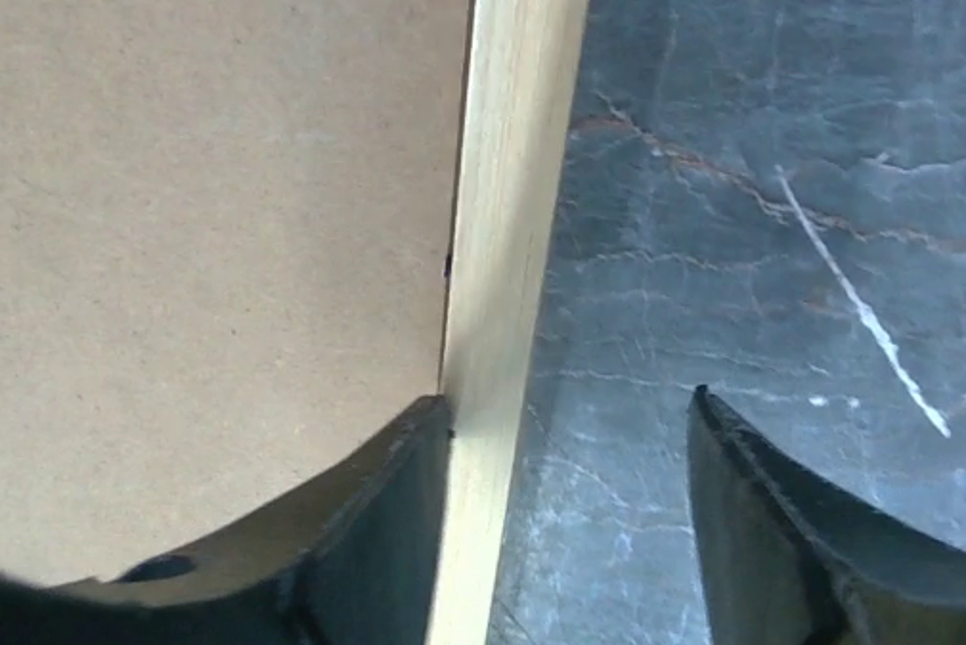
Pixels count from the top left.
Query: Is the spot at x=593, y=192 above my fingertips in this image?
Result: yes
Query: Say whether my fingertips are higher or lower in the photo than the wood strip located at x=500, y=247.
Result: lower
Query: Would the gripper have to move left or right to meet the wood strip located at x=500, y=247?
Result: left
